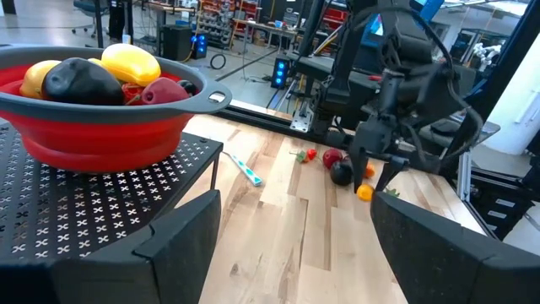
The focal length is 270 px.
Point [129, 259] appears at a camera distance of 5.6 cm.
Point [105, 88] appears at a camera distance of 21.8 cm.
Point [436, 195] appears at a camera distance of 57.8 cm.
Point [514, 89] appears at a camera distance of 304.7 cm.
